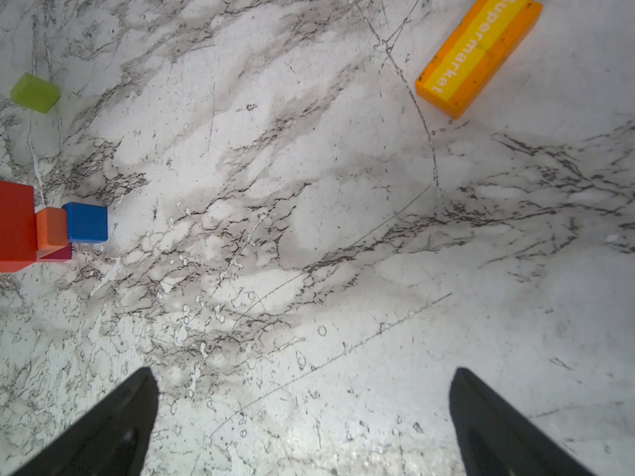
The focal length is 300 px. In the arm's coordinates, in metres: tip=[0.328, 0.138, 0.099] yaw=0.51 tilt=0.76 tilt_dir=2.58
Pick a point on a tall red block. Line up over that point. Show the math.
Tall red block: at (0, 203)
Where the gripper would land: (363, 335)
Offset right in the image ≈ -0.252 m
Offset up in the image ≈ 0.080 m
Image right, in the arm's axes = (cos(yaw), sin(yaw)) = (cos(0.51), sin(0.51)) = (0.873, 0.488)
Image up, in the arm's axes = (-sin(yaw), cos(yaw)) = (-0.488, 0.873)
Move = offset right × image right + offset up × image up = -0.252 × (0.873, 0.488) + 0.080 × (-0.488, 0.873) = (-0.259, -0.053) m
Goal = tip + move = (0.328, 0.138) + (-0.259, -0.053) = (0.069, 0.085) m
Distance to move = √((-0.259)² + (-0.053)²) = 0.264 m
Already lined up (within 0.02 m)? 0.264 ≥ 0.02, so no
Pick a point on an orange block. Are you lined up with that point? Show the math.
Orange block: at (501, 18)
Where the gripper would land: (363, 335)
Offset right in the image ≈ 0.079 m
Offset up in the image ≈ 0.147 m
Image right, in the arm's axes = (cos(yaw), sin(yaw)) = (cos(0.51), sin(0.51)) = (0.873, 0.488)
Image up, in the arm's axes = (-sin(yaw), cos(yaw)) = (-0.488, 0.873)
Move = offset right × image right + offset up × image up = 0.079 × (0.873, 0.488) + 0.147 × (-0.488, 0.873) = (-0.003, 0.167) m
Goal = tip + move = (0.328, 0.138) + (-0.003, 0.167) = (0.325, 0.305) m
Distance to move = √((-0.003)² + 0.167²) = 0.167 m
Lined up (within 0.02 m)? 0.167 ≥ 0.02, so no
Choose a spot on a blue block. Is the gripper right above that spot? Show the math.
Blue block: at (87, 216)
Where the gripper would land: (363, 335)
Offset right in the image ≈ -0.233 m
Offset up in the image ≈ 0.078 m
Image right, in the arm's axes = (cos(yaw), sin(yaw)) = (cos(0.51), sin(0.51)) = (0.873, 0.488)
Image up, in the arm's axes = (-sin(yaw), cos(yaw)) = (-0.488, 0.873)
Move = offset right × image right + offset up × image up = -0.233 × (0.873, 0.488) + 0.078 × (-0.488, 0.873) = (-0.241, -0.046) m
Goal = tip + move = (0.328, 0.138) + (-0.241, -0.046) = (0.087, 0.092) m
Distance to move = √((-0.241)² + (-0.046)²) = 0.245 m
Lined up (within 0.02 m)? 0.245 ≥ 0.02, so no
